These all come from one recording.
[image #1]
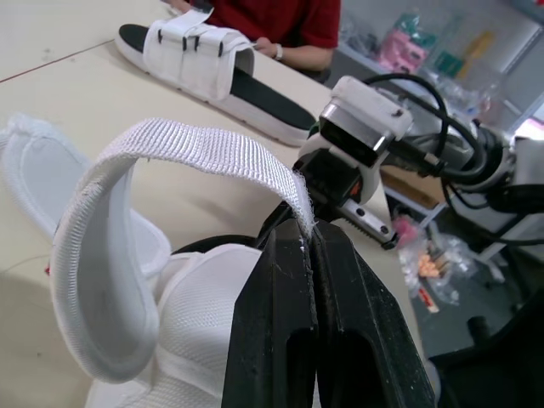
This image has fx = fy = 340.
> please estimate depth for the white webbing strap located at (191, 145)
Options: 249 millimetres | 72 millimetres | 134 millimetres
72 millimetres
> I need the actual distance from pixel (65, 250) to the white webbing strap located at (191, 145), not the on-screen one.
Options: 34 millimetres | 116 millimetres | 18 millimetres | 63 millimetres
34 millimetres
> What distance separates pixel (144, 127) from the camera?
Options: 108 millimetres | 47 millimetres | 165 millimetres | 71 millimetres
71 millimetres
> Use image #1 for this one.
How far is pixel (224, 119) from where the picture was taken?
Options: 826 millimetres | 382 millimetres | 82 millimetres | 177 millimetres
382 millimetres
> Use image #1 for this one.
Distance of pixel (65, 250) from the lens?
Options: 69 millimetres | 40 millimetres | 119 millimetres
69 millimetres
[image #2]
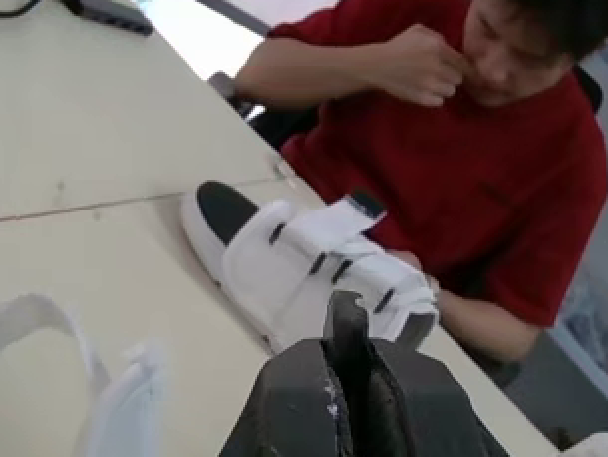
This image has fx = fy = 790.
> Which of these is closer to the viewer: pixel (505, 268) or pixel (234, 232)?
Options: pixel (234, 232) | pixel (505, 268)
pixel (234, 232)
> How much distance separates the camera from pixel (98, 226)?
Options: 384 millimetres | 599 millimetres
384 millimetres
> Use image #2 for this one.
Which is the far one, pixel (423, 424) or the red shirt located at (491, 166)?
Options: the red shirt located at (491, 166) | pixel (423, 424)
the red shirt located at (491, 166)
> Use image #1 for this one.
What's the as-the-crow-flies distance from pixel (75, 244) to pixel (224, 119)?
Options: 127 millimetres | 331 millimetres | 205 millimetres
331 millimetres
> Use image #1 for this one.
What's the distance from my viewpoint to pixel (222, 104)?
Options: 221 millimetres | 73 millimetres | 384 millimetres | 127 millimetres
384 millimetres
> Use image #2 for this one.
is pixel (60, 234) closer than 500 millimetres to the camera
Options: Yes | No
Yes
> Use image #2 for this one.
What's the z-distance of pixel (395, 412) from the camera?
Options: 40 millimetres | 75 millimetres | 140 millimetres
75 millimetres
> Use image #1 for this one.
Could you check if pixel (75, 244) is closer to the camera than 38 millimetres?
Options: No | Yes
No
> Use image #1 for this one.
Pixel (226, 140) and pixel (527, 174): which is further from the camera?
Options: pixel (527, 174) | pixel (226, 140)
pixel (527, 174)
